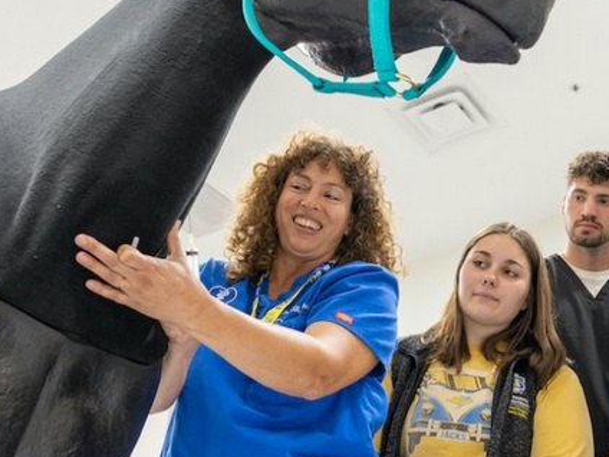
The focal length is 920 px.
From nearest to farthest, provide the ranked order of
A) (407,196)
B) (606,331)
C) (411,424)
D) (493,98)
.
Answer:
(411,424)
(606,331)
(493,98)
(407,196)

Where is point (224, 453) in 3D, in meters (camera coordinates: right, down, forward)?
(-0.09, 0.26, 1.10)

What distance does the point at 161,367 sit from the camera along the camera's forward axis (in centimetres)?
107

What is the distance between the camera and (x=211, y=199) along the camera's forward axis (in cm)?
480

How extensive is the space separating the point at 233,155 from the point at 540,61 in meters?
1.50

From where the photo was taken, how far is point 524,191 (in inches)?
191

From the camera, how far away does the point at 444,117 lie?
4215 millimetres

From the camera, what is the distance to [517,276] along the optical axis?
5.99ft

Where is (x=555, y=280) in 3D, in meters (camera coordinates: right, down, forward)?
(0.60, 0.13, 2.17)

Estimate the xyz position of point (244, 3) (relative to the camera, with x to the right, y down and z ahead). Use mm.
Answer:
(-61, -235, 980)

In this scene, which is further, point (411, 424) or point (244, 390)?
point (411, 424)

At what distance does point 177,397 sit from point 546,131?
3.45 meters

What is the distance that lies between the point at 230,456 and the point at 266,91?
296cm

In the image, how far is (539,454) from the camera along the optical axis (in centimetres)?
159

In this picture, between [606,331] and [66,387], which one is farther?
[606,331]

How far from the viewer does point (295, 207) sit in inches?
52.8

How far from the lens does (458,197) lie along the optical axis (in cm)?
492

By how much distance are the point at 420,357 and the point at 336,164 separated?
55cm

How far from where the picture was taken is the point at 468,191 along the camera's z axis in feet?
16.0

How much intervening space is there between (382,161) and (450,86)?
0.65m

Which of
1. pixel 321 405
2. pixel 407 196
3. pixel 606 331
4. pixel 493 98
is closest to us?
pixel 321 405

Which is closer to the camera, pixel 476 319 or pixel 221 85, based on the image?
pixel 221 85

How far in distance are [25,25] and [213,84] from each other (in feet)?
7.94
